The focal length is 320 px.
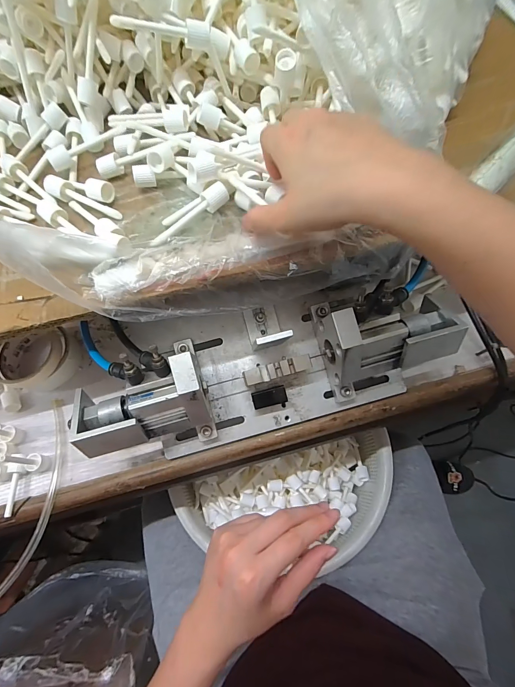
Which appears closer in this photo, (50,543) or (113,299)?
(113,299)

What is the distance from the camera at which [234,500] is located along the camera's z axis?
50.2 centimetres

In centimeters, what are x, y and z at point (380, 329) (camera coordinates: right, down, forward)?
(11.4, -1.1, 31.1)

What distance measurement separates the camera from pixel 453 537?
0.48 metres

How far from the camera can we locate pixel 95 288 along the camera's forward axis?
0.26 metres

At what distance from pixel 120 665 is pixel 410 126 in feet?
2.52

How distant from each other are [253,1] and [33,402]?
1.532ft

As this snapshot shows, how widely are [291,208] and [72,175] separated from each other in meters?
0.25

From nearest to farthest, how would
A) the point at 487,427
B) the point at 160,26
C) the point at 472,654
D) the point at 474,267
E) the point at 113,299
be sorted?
the point at 474,267
the point at 113,299
the point at 160,26
the point at 472,654
the point at 487,427

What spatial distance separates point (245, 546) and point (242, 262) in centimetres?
22.1

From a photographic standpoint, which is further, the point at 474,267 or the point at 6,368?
the point at 6,368

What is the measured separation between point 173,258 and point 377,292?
19.8 centimetres

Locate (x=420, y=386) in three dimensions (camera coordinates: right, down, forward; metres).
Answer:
(0.189, 0.053, 0.385)

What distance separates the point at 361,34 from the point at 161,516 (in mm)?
617

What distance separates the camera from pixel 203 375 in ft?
1.16

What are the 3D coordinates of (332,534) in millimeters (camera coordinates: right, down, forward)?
(116, 299, 487)

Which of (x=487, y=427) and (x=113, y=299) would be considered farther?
(x=487, y=427)

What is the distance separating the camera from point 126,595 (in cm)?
57.6

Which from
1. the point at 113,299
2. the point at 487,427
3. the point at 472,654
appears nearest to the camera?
the point at 113,299

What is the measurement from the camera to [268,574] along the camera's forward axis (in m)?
0.22

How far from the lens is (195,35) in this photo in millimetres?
299

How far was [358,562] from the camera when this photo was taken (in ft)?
1.43

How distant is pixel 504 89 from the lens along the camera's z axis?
36.8 centimetres
